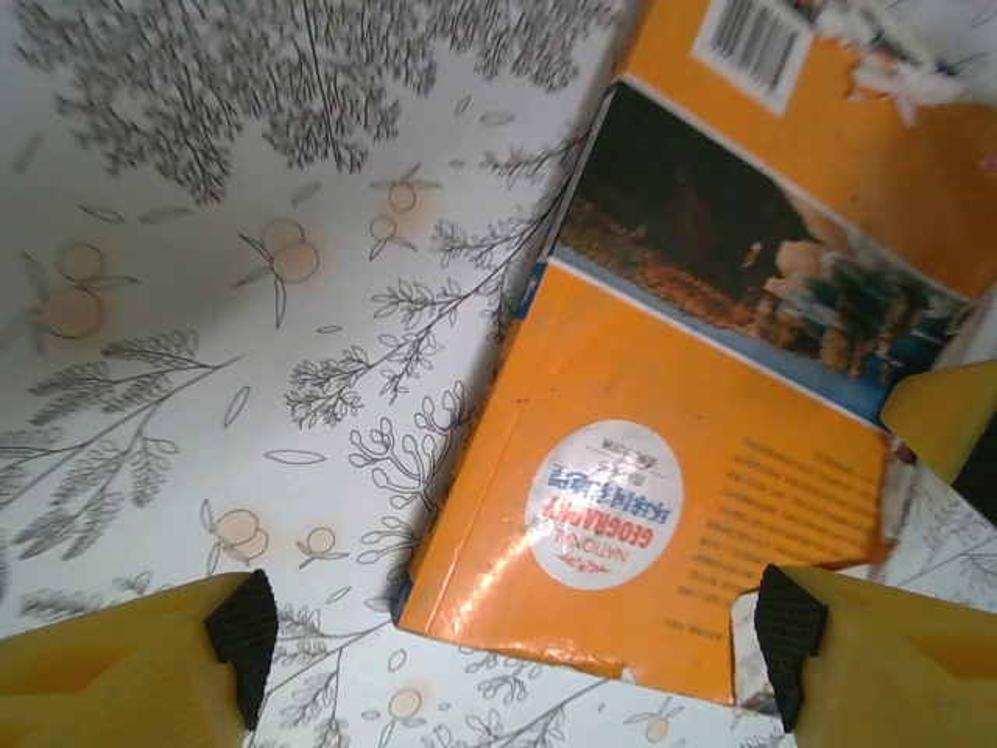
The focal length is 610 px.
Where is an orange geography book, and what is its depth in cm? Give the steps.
Position in the image: (670, 485)
Opposite edges: (599, 674), (855, 54)
Size in pixels = √((855 − 599)² + (674 − 54)²) = 671 px
Actual size ≈ 20.2 cm
Depth = focal length × actual size / size in pixels = 610 × 20.2 / 671 = 18.4 cm
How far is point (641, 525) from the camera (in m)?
0.177
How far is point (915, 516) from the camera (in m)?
0.229
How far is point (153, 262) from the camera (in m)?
0.133
